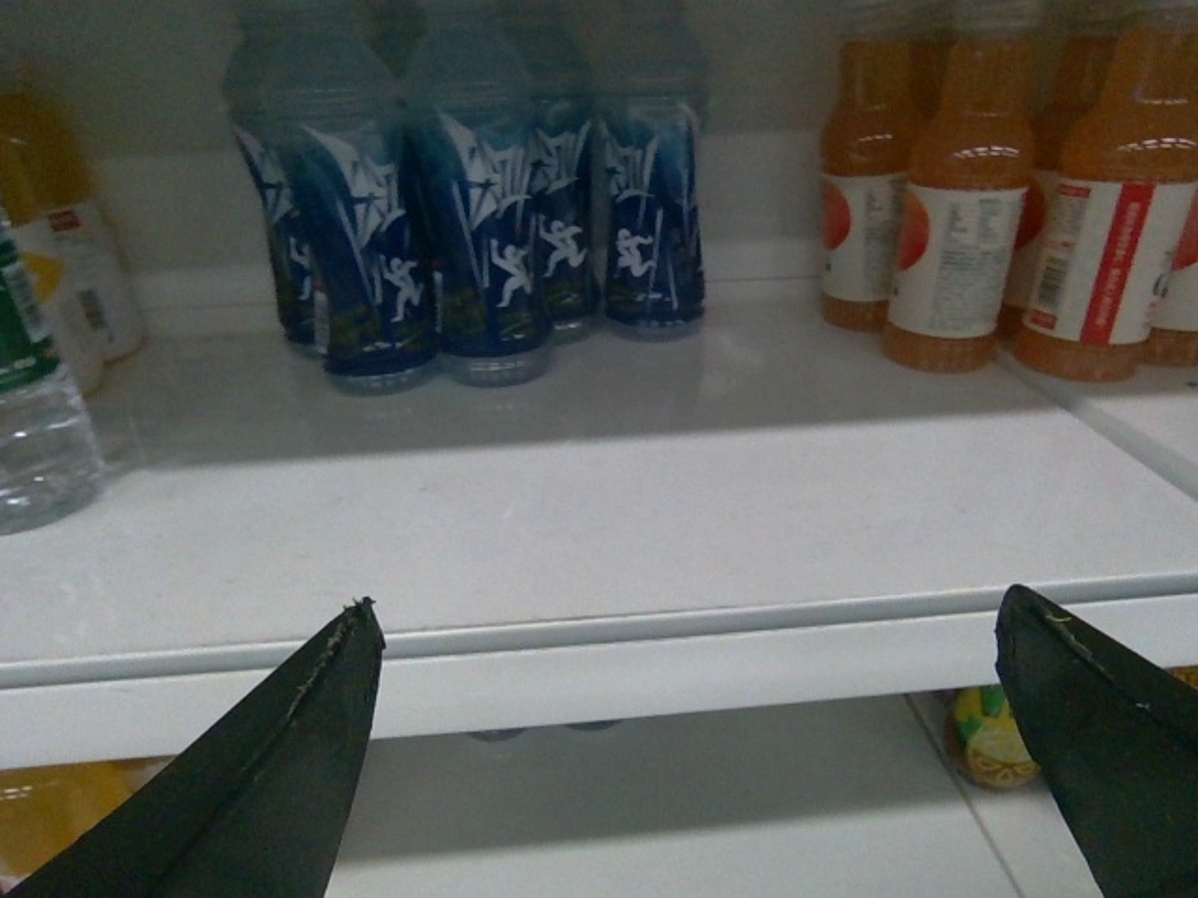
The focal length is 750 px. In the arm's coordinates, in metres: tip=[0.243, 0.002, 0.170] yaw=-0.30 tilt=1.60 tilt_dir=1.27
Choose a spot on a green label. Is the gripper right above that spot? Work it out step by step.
Green label: pixel (19, 337)
Where the gripper would land: below the picture
Offset right in the picture ~ -0.245 m
Offset up in the picture ~ 0.210 m
Picture right, in the arm's axes = (cos(yaw), sin(yaw)) = (cos(-0.30), sin(-0.30)) = (0.955, -0.296)
Picture up, in the arm's axes = (-sin(yaw), cos(yaw)) = (0.296, 0.955)
Move = offset right * picture right + offset up * picture up = -0.245 * (0.955, -0.296) + 0.210 * (0.296, 0.955) = (-0.172, 0.273) m
Target = tip + move = (0.243, 0.002) + (-0.172, 0.273) = (0.071, 0.275) m
Distance to move = sqrt((-0.172)**2 + 0.273**2) = 0.323 m
Lined up (within 0.02 m)? 0.323 >= 0.02, so no
